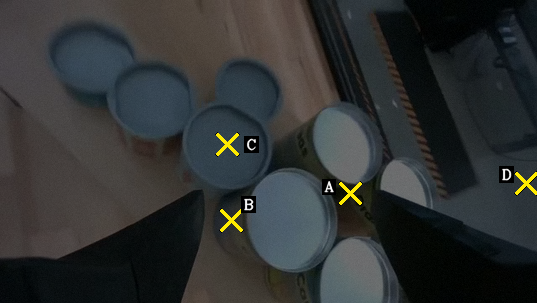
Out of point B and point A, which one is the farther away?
point A
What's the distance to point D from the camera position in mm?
approximately 2469 mm
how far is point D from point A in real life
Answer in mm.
approximately 3211 mm
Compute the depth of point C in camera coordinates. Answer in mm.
approximately 200 mm
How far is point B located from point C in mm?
approximately 56 mm
